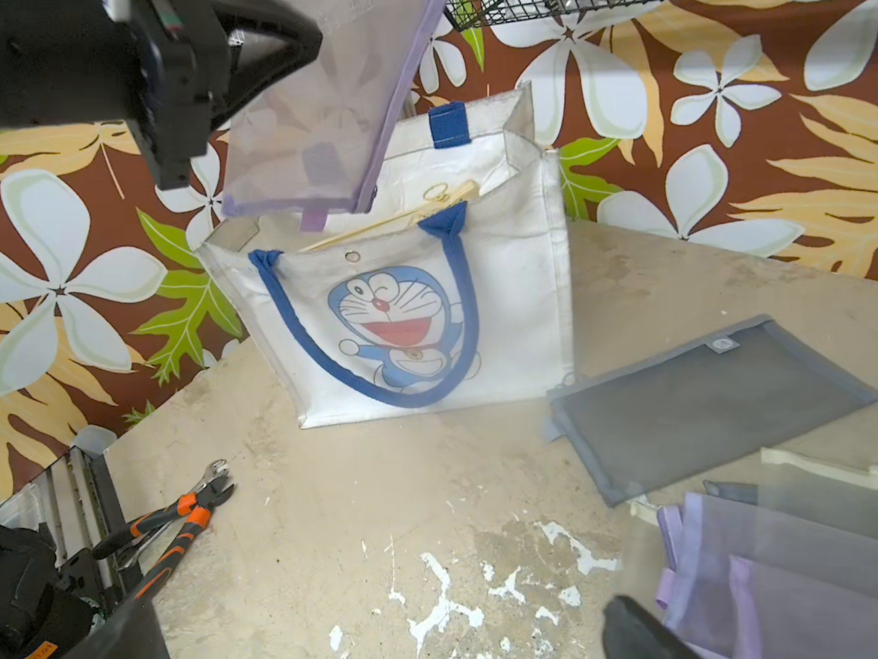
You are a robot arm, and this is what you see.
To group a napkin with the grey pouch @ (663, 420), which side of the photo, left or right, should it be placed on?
Right.
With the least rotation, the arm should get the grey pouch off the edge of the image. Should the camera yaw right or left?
Left.
